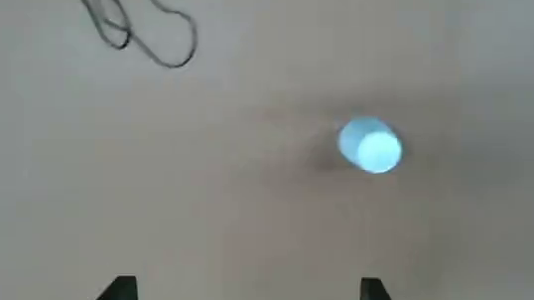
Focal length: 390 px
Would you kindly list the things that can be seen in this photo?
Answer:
I can see a light blue cup, a dark looped cable and two black gripper tips over a pale surface.
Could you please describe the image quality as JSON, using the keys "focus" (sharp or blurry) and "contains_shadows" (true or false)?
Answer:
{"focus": "blurry", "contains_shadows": true}
I'm the arm. In my wrist camera, how far is the blue IKEA cup near (x=369, y=145) above or below where I'm pointing in inches? Tell me briefly.
Answer:
I'd say 1.0 inches up.
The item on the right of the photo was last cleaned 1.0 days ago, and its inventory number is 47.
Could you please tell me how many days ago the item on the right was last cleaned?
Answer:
The item on the right was last cleaned 1.0 days ago.
Is the blue IKEA cup near (x=369, y=145) leftwards compared to the claw? Answer yes or no.
Answer:
No.
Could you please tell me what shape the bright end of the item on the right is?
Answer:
The bright end of the item on the right is round.
